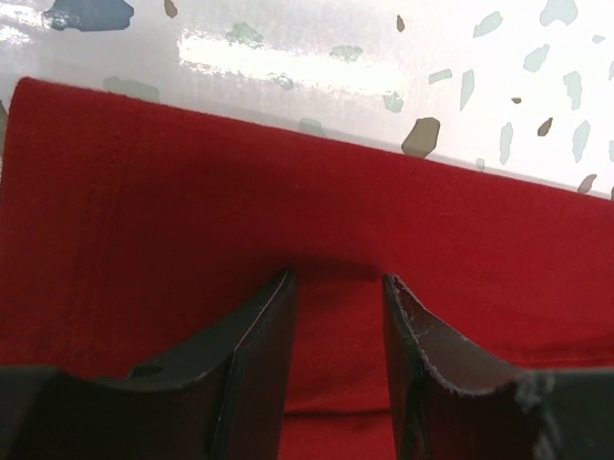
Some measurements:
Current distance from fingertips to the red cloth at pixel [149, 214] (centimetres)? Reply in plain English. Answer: Measured at the fingertips, my distance to the red cloth at pixel [149, 214] is 6.3cm.
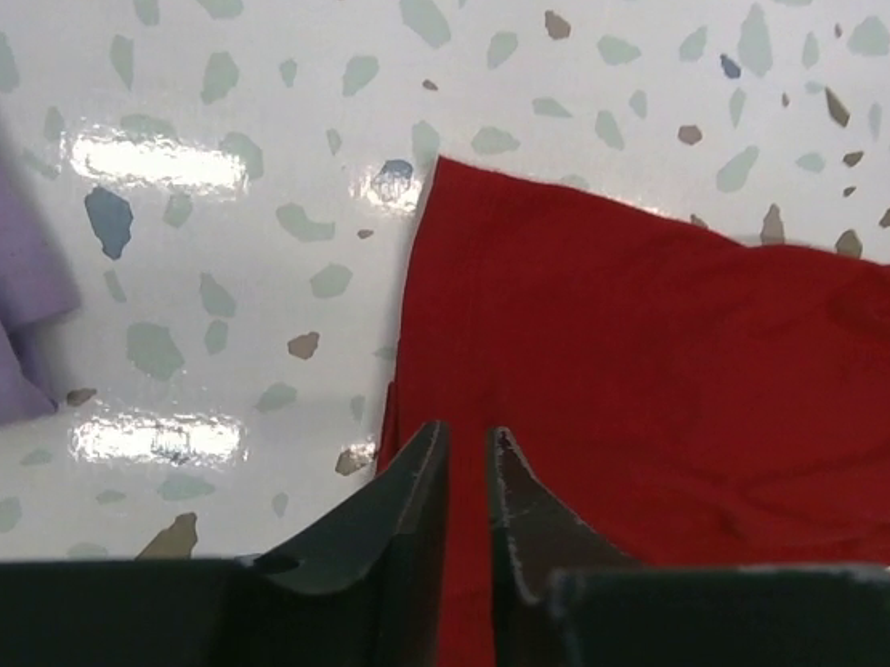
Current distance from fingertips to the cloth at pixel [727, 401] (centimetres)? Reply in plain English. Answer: Measured at the fingertips, my distance to the cloth at pixel [727, 401] is 13.2cm.
